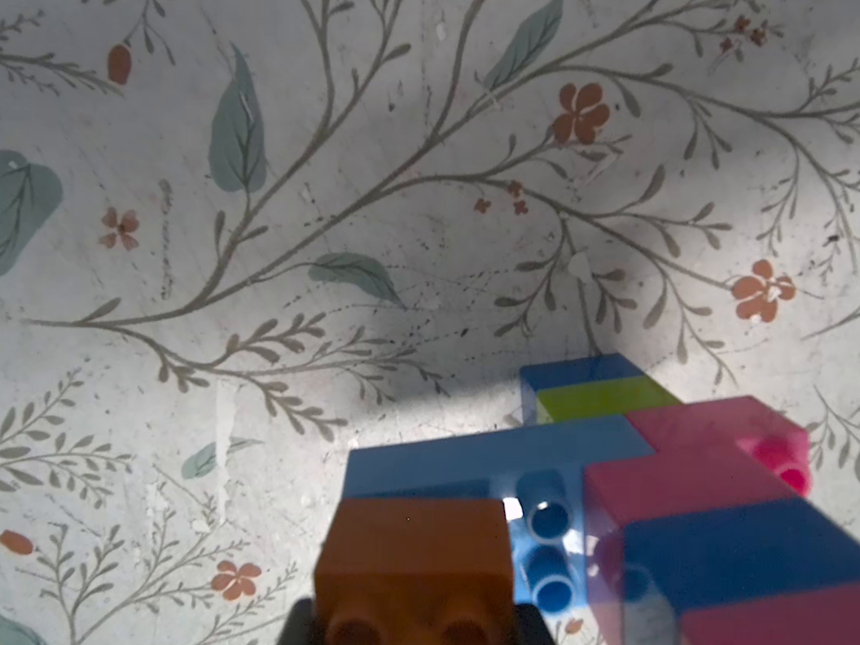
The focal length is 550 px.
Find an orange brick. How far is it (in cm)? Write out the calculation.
Location: (414, 576)
Endpoints: (320, 626), (512, 628)
Size in pixels = √((512 − 320)² + (628 − 626)²) = 192 px
Actual size ≈ 2.9 cm
Depth = focal length × actual size ÷ size in pixels = 550 × 2.9 ÷ 192 = 8.3 cm
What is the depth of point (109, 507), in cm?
15.9
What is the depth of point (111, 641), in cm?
16.8
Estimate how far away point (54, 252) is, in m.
0.142
